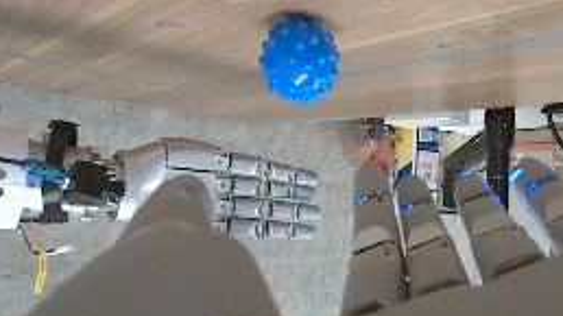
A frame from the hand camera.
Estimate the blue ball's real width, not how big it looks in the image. Around 57 mm.
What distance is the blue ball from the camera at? Around 350 mm.
